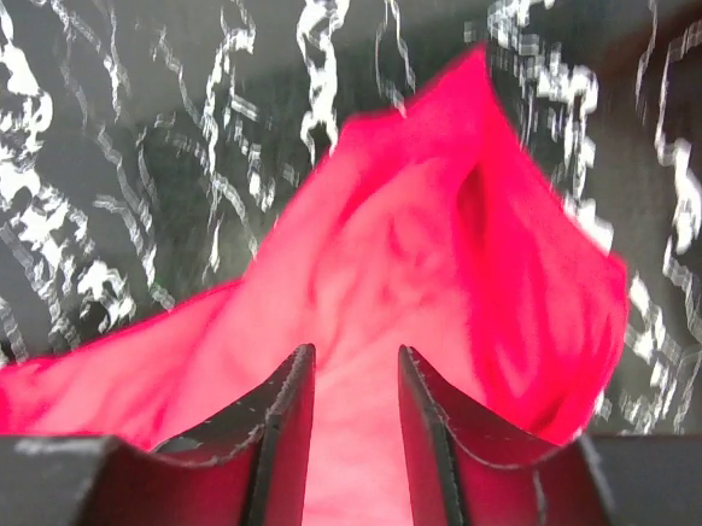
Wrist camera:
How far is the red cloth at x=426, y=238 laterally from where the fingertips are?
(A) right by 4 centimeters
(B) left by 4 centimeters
A
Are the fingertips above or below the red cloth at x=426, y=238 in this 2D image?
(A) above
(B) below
B
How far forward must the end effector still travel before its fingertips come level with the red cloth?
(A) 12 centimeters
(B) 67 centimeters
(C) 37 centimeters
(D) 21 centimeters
A
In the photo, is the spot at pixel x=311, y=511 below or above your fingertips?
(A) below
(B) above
A
